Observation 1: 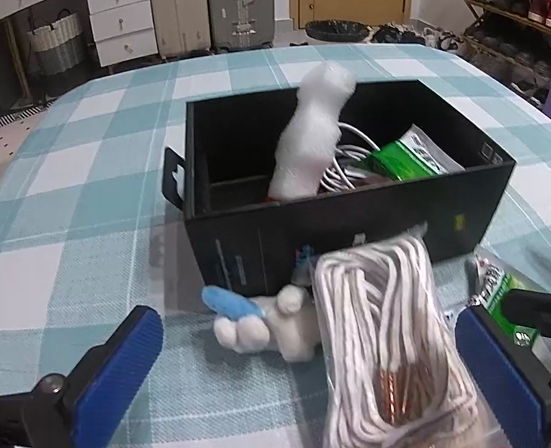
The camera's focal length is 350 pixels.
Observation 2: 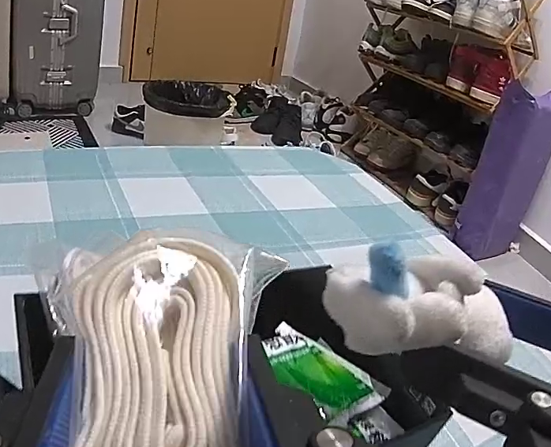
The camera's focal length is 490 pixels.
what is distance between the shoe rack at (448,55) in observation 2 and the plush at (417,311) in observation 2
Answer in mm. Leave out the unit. 1676
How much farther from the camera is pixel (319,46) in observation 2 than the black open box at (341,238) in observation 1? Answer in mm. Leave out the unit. 2326
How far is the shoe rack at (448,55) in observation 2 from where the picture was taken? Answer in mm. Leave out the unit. 1576
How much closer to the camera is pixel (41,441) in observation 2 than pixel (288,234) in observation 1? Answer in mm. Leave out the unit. 86
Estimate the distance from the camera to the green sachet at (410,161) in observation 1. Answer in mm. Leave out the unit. 206
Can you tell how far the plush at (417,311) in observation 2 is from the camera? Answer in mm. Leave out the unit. 131
